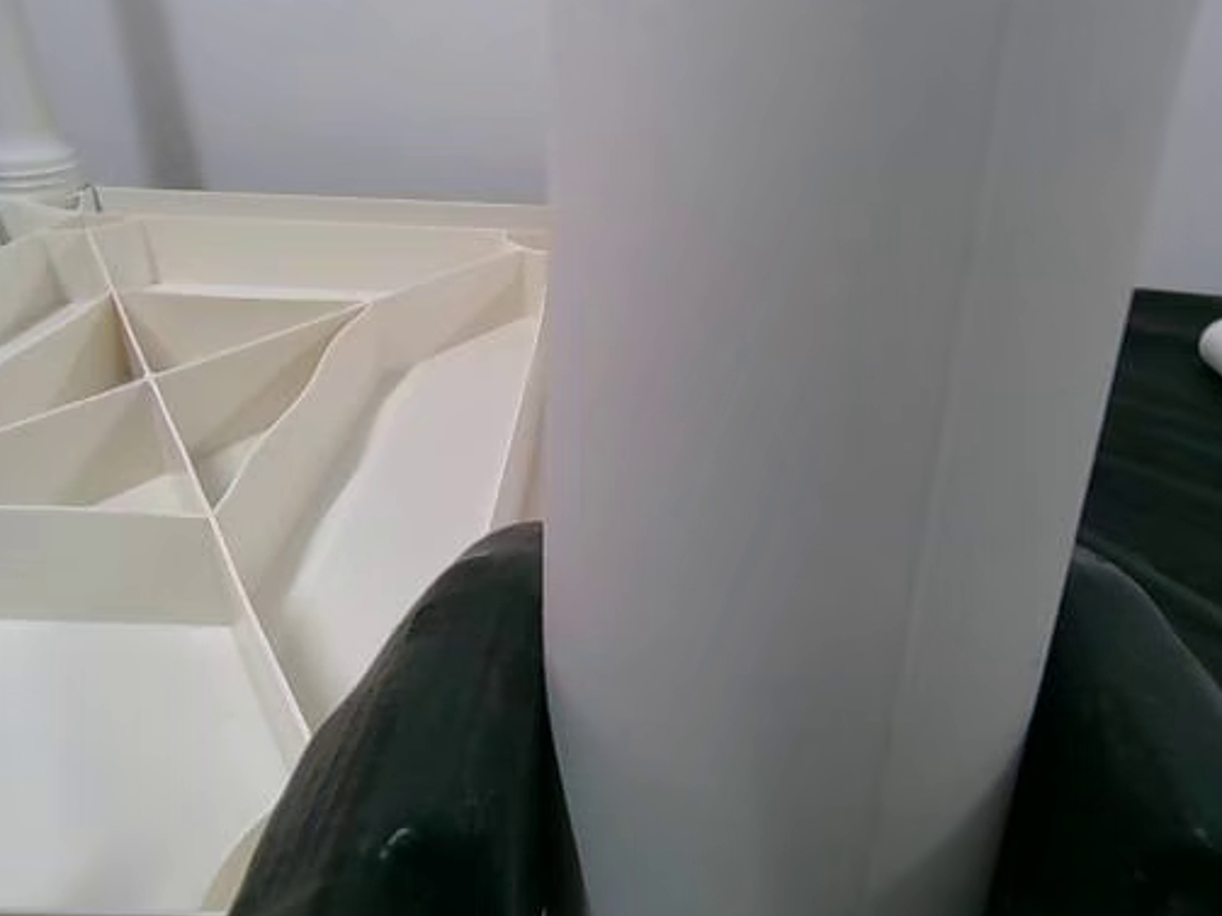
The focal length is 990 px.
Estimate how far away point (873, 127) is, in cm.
5.2
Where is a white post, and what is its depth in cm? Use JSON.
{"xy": [858, 125], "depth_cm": 5.2}
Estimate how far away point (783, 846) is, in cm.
6.1
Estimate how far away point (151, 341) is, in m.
0.38
